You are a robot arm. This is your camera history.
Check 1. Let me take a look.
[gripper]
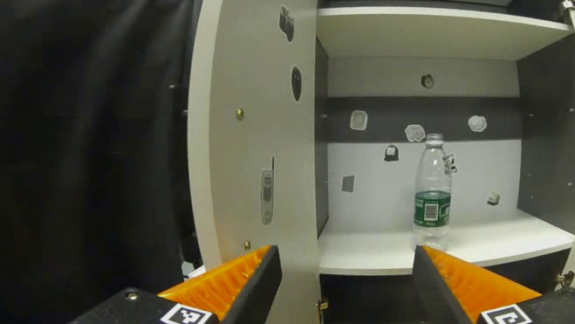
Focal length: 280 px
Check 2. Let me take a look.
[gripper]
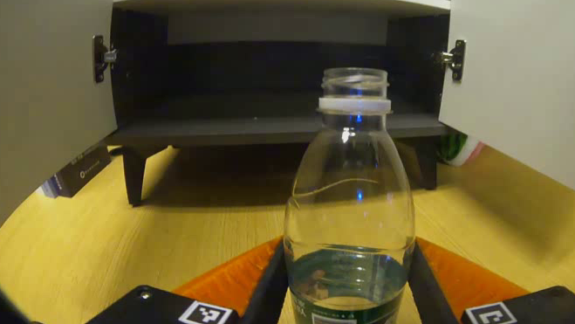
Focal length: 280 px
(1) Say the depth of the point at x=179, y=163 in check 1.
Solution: 75.4 centimetres
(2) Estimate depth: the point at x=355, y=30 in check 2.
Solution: 50.6 centimetres
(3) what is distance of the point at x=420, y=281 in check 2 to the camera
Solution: 10.7 centimetres
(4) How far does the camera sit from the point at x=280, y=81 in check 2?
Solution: 55.0 centimetres
